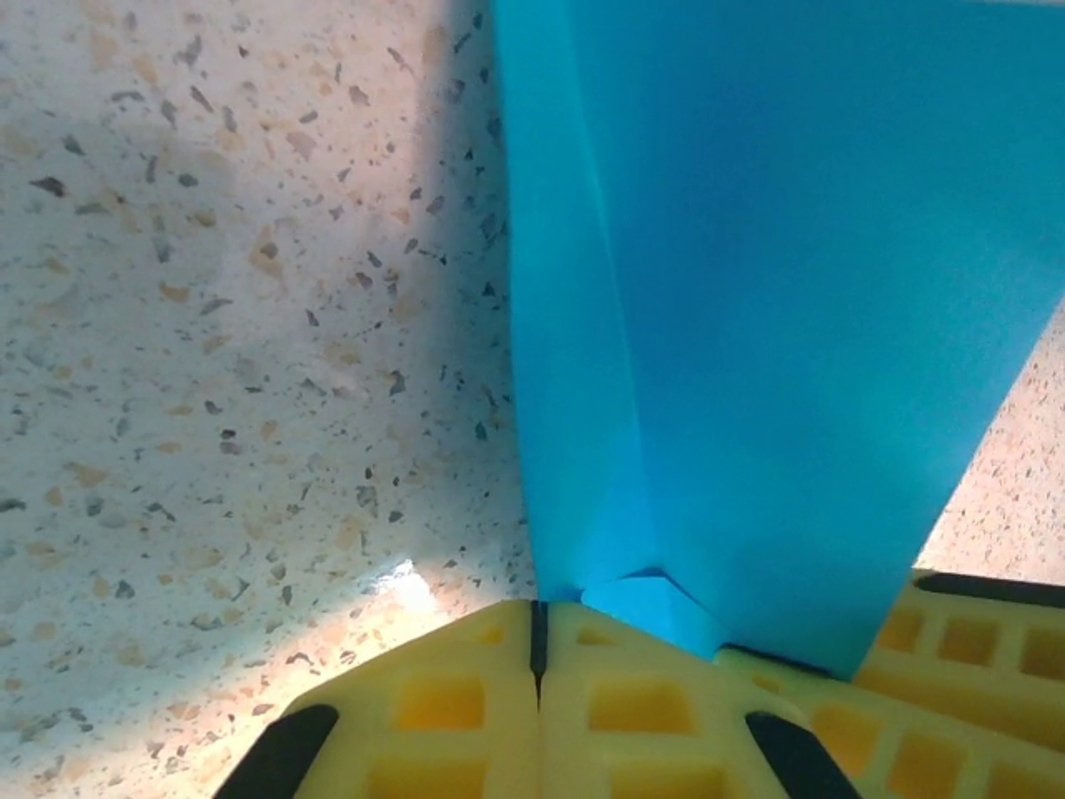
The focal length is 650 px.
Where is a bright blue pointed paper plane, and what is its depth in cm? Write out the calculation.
Pixel: (789, 208)
Edge pixels: (515, 337), (1037, 337)
Apparent span = 1037 − 515 = 522 px
Actual span ≈ 7.1 cm
Depth = focal length × actual span / apparent span = 650 × 7.1 / 522 = 8.8 cm
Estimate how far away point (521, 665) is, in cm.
7.1
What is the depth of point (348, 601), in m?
0.101
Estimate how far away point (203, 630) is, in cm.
9.0
